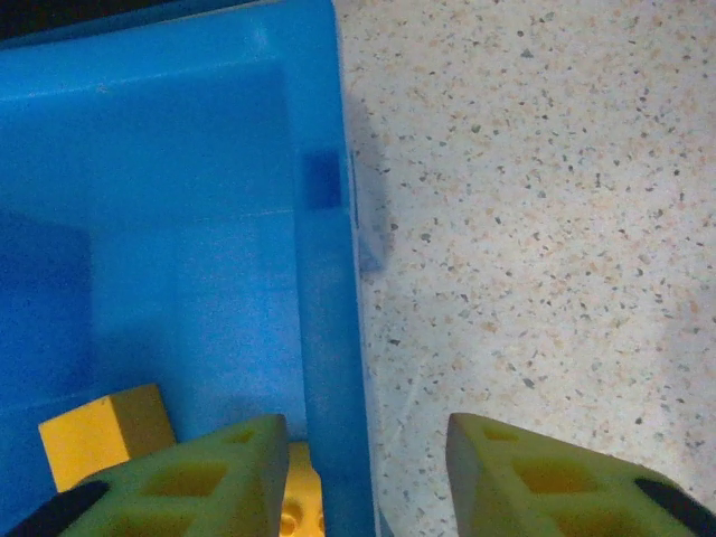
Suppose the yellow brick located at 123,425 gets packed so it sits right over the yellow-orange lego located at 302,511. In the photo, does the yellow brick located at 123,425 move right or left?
right
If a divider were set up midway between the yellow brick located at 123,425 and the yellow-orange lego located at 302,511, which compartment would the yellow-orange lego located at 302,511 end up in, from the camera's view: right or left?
right
